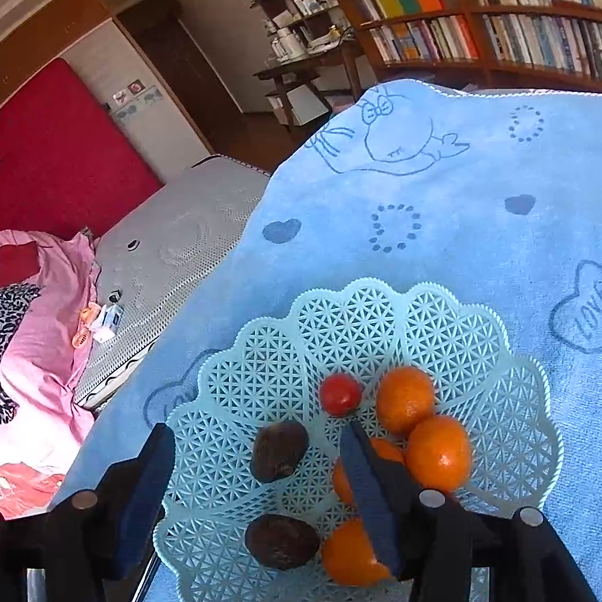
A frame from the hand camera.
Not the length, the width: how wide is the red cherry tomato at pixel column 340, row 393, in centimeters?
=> 2.9 centimeters
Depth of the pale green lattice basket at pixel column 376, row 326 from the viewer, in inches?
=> 8.8 inches
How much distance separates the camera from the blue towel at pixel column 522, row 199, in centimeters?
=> 24.0 centimeters
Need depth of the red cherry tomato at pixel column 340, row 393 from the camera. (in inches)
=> 8.5 inches
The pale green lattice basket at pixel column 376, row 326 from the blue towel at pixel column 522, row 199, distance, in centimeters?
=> 20.2 centimeters
